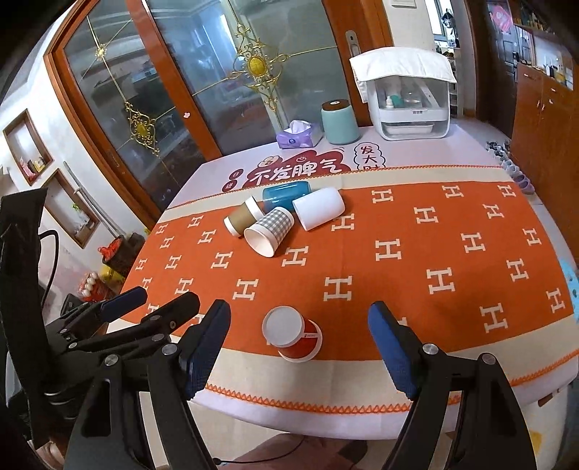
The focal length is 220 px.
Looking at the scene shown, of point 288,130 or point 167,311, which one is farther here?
point 288,130

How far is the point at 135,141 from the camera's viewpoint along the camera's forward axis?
2.913 feet

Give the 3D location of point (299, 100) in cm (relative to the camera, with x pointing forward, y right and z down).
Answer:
(73.4, 0.0, -58.1)

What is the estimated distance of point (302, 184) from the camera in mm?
480

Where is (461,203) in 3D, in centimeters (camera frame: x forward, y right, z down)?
(38.9, 36.1, -10.1)

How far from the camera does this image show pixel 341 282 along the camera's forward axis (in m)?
0.371

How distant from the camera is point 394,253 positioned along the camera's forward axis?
37.3 centimetres

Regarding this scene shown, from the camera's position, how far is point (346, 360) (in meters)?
0.287

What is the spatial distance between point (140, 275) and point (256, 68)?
2.695ft

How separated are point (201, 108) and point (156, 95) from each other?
289 mm

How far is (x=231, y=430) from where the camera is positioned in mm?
782

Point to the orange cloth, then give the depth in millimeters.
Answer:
(416, 275), 334 millimeters

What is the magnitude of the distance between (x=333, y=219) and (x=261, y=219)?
152 millimetres

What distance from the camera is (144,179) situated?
1126 millimetres

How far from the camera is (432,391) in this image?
0.182 ft

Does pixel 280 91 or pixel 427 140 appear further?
pixel 280 91

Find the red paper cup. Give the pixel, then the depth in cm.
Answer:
(295, 334), 25.8 cm

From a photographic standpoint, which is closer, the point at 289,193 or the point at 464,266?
the point at 464,266

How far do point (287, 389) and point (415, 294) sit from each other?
24.7 cm
